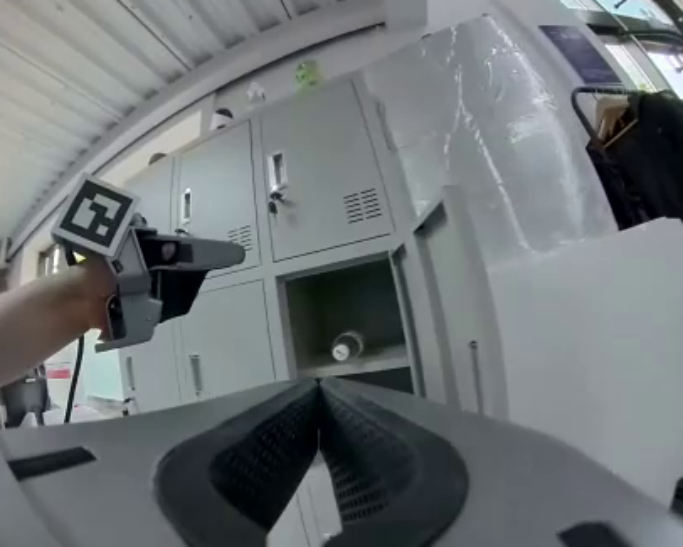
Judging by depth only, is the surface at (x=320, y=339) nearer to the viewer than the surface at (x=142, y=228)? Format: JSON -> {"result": false}
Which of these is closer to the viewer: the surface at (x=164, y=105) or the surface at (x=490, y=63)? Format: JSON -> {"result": "surface at (x=490, y=63)"}
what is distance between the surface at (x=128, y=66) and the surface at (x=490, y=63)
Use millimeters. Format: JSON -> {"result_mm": 1939}
